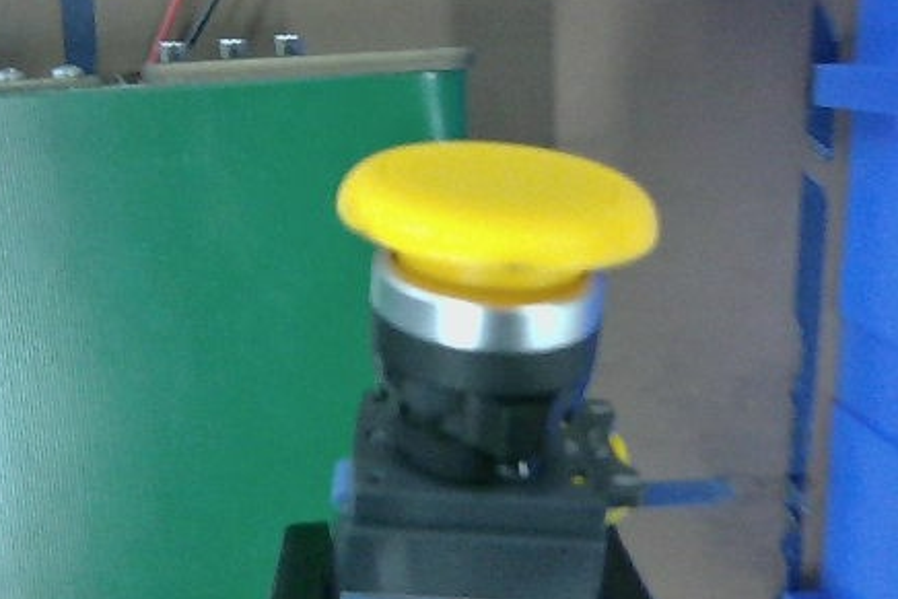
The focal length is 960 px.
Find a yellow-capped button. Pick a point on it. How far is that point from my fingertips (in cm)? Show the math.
Where the fingertips would meet: at (447, 581), depth ≈ 16.0 cm
Yellow-capped button: at (480, 217), depth ≈ 12.7 cm
Ahead = object depth - fingertip depth = 12.7 - 16.0 = -3.3 cm
Right of the fingertips ≈ 0.2 cm
Down from the fingertips ≈ -6.0 cm
Total distance = √(ahead² + right² + down²) = √((-3.3)² + 0.2² + (-6.0)²) = 6.9 cm
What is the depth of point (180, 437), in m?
0.253
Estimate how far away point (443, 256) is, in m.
0.125
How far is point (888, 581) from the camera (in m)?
0.304
